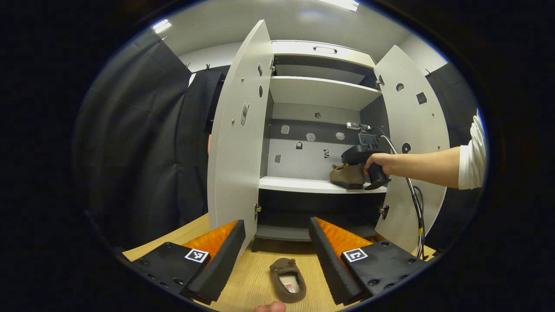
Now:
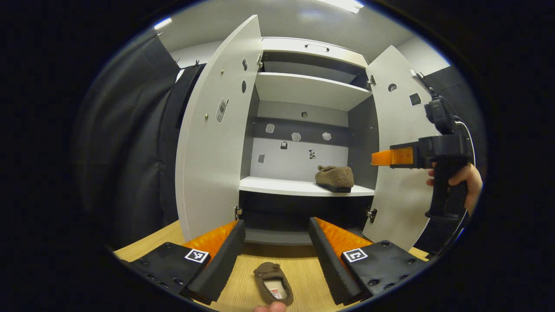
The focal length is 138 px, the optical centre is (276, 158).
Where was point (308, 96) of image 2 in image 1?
[320, 97]
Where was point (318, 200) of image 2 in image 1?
[332, 197]
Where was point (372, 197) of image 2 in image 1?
[384, 194]
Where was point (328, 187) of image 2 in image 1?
[342, 184]
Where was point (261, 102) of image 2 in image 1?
[275, 104]
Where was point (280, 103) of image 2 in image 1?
[293, 104]
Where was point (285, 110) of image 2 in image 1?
[299, 111]
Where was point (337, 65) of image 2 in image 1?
[345, 66]
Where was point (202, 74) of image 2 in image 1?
[225, 82]
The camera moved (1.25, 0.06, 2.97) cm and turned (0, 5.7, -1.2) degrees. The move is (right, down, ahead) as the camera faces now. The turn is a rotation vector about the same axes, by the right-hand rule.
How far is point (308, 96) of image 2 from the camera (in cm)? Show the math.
In image 1: (320, 97)
Lens distortion: too large to triangulate
Estimated depth ≈ 63.1 cm
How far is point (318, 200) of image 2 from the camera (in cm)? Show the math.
In image 1: (332, 197)
Lens distortion: too large to triangulate
Estimated depth ≈ 67.3 cm
